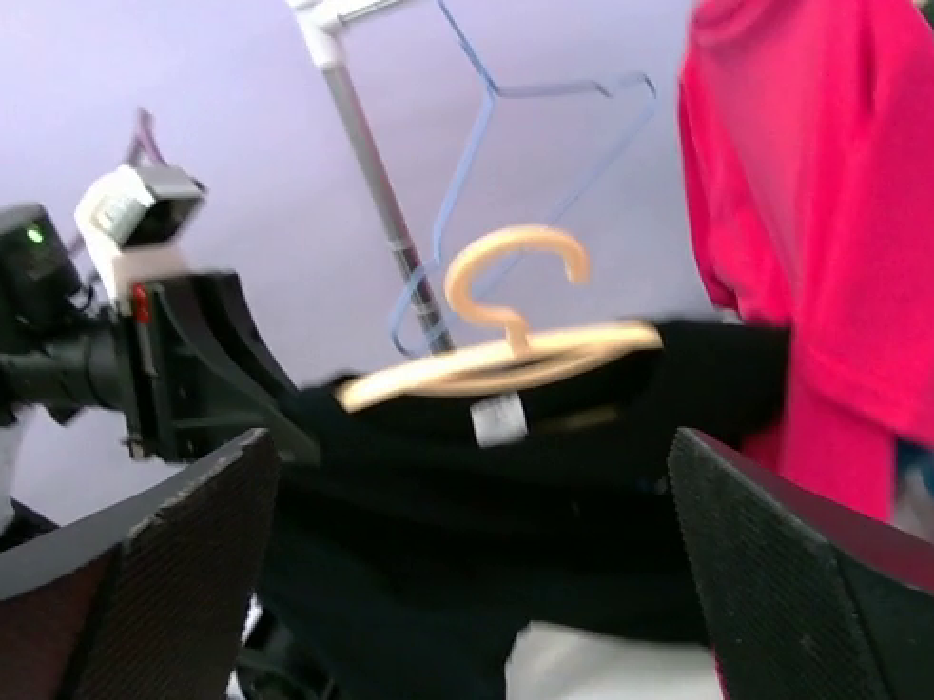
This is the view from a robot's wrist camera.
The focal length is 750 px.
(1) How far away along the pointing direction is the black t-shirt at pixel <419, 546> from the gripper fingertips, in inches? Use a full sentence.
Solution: Only counting the approach direction, the black t-shirt at pixel <419, 546> is forward of the fingertip plane by 5.2 inches.
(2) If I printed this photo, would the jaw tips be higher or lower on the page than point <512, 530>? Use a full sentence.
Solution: In the photo, the jaw tips appear higher than point <512, 530>.
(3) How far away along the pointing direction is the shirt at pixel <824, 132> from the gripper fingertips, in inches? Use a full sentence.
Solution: Only counting the approach direction, the shirt at pixel <824, 132> is forward of the fingertip plane by 9.7 inches.
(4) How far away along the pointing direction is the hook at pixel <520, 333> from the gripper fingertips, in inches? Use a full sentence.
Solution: Only counting the approach direction, the hook at pixel <520, 333> is forward of the fingertip plane by 6.7 inches.
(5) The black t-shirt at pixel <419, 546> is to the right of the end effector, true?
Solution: no
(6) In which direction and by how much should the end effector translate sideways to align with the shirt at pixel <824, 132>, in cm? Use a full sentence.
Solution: The sideways correction needed to align the end effector with the shirt at pixel <824, 132> is 17.9 centimetres to the right.
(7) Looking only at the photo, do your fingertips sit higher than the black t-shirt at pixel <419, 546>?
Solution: Yes.
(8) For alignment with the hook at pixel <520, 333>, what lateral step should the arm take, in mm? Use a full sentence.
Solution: The lateral move that lines the hand up with the hook at pixel <520, 333> is 23 millimetres to the right.
